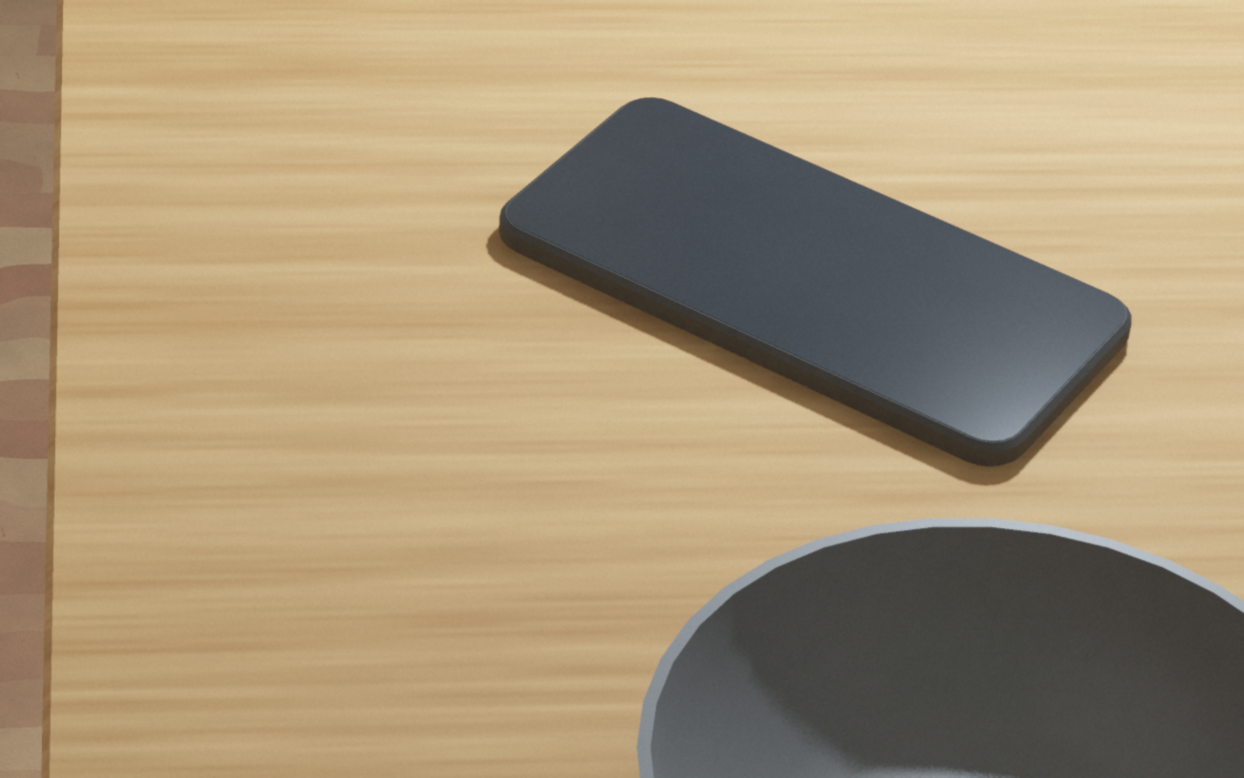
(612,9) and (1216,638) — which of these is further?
(612,9)

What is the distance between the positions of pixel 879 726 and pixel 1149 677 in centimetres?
6.4

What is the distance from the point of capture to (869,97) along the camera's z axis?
1.141 meters

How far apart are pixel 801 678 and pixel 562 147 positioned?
235 mm

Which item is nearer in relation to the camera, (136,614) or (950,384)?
(136,614)

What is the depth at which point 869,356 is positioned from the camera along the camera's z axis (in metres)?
1.039

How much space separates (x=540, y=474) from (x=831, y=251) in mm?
115

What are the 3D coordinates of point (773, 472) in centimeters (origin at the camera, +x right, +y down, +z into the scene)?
(3.8, 2.1, 101.4)

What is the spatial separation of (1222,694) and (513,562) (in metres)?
0.176

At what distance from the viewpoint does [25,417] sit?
196.5 centimetres

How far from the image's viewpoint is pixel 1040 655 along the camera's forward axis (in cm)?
94.1

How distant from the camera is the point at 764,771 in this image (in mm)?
914

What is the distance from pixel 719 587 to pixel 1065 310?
0.140 meters

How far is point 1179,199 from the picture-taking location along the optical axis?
1113mm

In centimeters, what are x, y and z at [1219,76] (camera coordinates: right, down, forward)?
(17.2, -9.0, 116.0)

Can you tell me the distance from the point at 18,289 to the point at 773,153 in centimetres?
100.0

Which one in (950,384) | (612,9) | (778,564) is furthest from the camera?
(612,9)

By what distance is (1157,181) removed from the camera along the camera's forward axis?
1119mm

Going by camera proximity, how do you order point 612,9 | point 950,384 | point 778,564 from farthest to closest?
point 612,9
point 950,384
point 778,564

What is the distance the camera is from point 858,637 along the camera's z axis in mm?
936

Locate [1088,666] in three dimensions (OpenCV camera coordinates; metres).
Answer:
(0.109, 0.065, 0.939)

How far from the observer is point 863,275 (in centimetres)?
106.4

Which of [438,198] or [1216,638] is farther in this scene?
[438,198]
